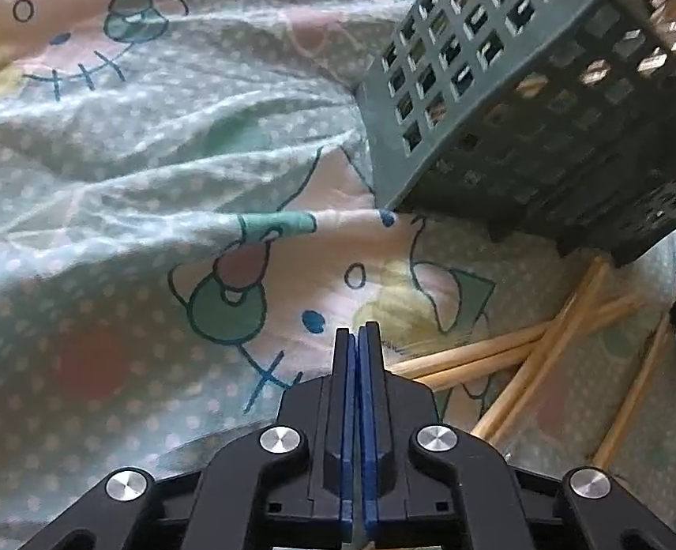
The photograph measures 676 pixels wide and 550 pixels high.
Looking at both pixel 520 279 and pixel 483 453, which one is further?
pixel 520 279

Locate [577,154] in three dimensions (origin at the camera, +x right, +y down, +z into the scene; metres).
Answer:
(0.083, -0.041, 0.151)

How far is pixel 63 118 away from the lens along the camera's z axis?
0.119m

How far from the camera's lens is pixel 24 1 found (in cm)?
12.0

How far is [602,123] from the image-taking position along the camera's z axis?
5.32 inches

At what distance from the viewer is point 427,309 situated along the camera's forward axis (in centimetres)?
15.6

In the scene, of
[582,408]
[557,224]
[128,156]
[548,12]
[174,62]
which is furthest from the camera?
[557,224]

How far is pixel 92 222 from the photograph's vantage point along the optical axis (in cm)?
10.6

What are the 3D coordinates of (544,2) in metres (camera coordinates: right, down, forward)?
(0.054, -0.070, 0.104)

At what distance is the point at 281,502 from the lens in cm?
7.2

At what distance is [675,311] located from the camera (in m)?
0.235

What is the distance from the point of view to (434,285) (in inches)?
6.38

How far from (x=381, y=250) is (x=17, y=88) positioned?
0.413 ft

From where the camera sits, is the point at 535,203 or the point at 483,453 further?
the point at 535,203

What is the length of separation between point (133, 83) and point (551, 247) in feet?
0.615

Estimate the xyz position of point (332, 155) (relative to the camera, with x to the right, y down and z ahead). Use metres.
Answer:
(-0.002, -0.040, 0.160)

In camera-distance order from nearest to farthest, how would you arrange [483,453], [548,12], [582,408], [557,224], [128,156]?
[483,453]
[548,12]
[128,156]
[582,408]
[557,224]

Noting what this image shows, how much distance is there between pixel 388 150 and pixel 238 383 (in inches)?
3.74

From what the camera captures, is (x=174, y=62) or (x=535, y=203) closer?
(x=174, y=62)

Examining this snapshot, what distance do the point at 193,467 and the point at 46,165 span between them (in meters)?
0.086

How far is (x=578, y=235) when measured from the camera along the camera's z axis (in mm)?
212

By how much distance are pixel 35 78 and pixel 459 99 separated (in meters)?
0.130

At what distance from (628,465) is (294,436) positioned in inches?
7.08
